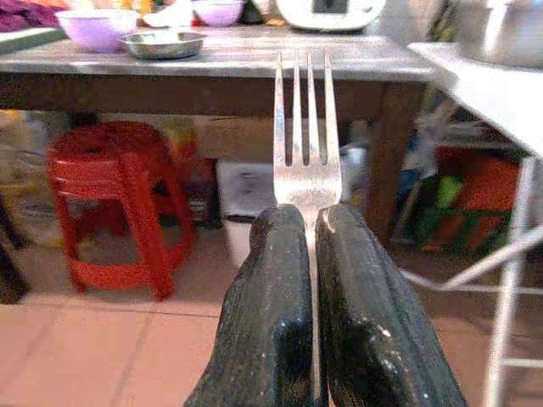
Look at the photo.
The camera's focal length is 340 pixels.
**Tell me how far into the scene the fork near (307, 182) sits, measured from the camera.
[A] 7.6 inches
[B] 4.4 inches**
[B]

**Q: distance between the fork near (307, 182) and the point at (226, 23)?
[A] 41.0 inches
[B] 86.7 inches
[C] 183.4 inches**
[A]

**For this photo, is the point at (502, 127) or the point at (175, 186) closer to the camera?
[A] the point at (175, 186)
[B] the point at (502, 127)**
[B]

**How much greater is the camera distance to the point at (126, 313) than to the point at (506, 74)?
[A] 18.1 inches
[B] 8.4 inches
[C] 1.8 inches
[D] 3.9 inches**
[A]

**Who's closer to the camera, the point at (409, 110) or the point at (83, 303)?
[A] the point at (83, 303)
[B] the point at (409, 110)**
[B]

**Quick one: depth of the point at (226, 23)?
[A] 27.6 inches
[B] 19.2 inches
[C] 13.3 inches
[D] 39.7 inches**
[D]

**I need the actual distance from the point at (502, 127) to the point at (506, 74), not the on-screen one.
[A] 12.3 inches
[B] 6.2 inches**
[B]

